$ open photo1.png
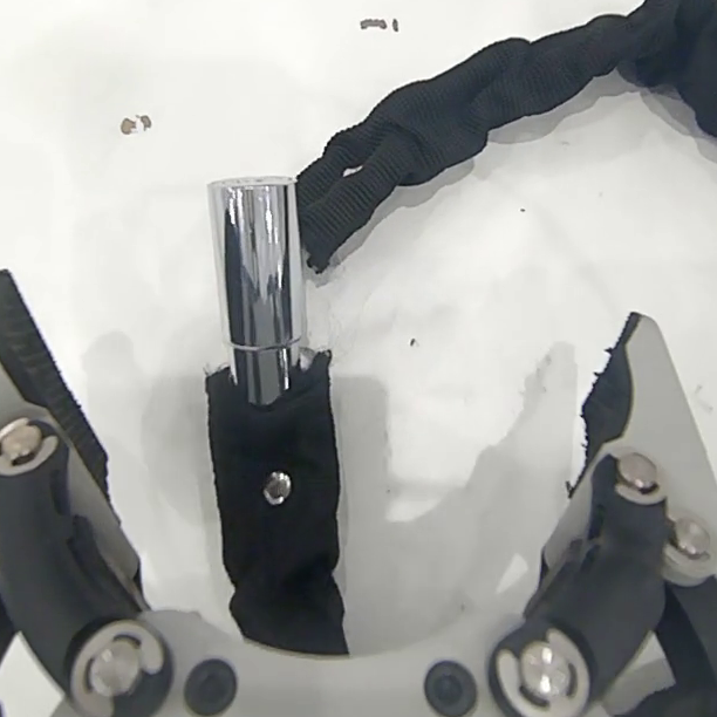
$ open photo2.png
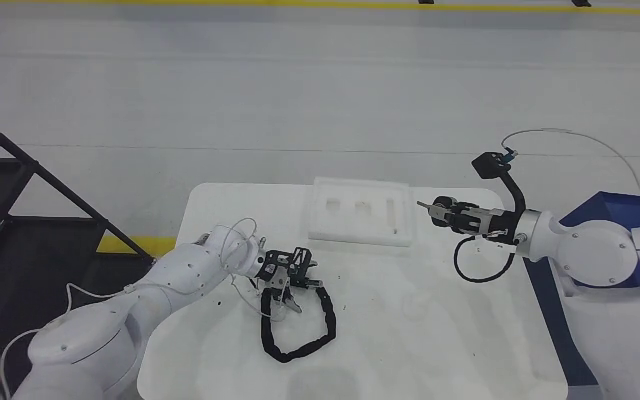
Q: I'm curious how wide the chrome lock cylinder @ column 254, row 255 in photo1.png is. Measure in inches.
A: 0.7
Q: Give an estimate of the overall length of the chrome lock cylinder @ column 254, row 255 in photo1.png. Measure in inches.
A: 1.8
